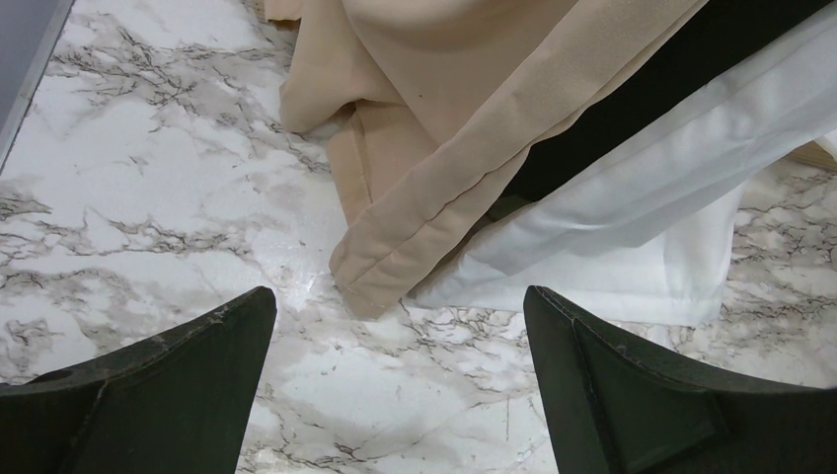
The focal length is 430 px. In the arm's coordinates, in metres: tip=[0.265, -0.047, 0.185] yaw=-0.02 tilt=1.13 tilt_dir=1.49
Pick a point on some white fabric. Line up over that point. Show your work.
White fabric: pixel (629, 261)
Where the gripper would land: (380, 327)
Offset right in the picture ≈ 0.203 m
Offset up in the picture ≈ 0.054 m
Picture right, in the arm's axes = (cos(yaw), sin(yaw)) = (cos(-0.02), sin(-0.02)) = (1.000, -0.020)
Picture up, in the arm's axes = (-sin(yaw), cos(yaw)) = (0.020, 1.000)
Move = offset right × picture right + offset up × picture up = 0.203 × (1.000, -0.020) + 0.054 × (0.020, 1.000) = (0.204, 0.050) m
New position = tip + move = (0.265, -0.047) + (0.204, 0.050) = (0.469, 0.003) m
Distance to move = √(0.204² + 0.050²) = 0.210 m
Lined up already (within 0.02 m)? 0.210 ≥ 0.02, so no
